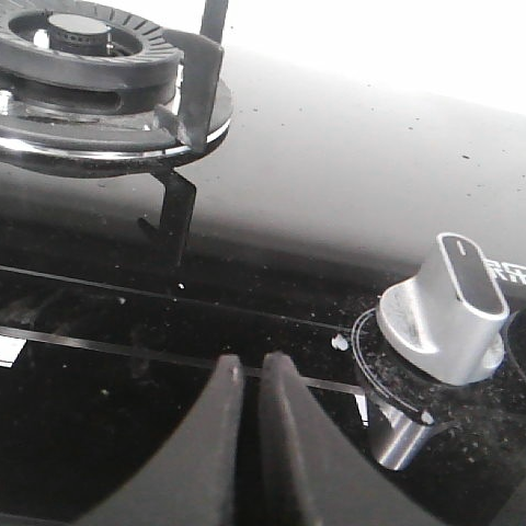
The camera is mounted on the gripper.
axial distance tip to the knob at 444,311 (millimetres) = 51
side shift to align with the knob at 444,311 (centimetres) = right by 6
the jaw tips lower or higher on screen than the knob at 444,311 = lower
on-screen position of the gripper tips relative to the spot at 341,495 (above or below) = above
